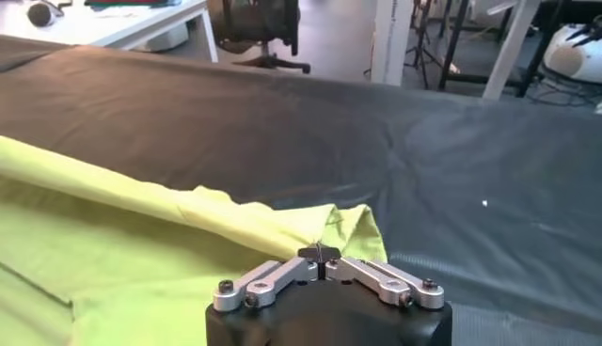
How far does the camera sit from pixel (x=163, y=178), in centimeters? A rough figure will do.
40 cm
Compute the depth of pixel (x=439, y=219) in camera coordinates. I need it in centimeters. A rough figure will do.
33 cm
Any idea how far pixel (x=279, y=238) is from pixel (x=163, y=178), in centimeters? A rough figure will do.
22 cm
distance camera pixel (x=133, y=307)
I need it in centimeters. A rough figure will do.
27 cm
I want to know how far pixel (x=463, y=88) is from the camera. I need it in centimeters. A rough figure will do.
207 cm
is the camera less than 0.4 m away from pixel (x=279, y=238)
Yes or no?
yes
